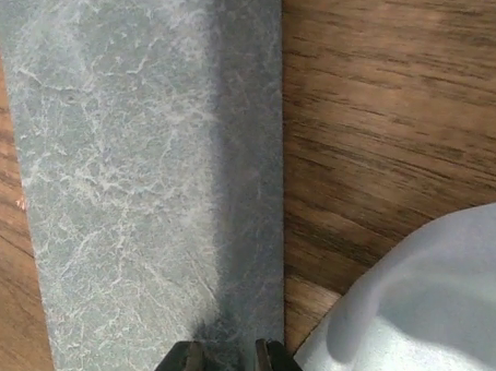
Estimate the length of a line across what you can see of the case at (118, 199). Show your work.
Actual size ≈ 6.8 cm
Opposite edges: (27, 201), (282, 198)
Size in the image = √((282 − 27)² + (201 − 198)²) = 255 px
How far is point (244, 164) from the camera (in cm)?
8.8
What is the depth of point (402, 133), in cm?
9.5
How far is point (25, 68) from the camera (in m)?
0.102
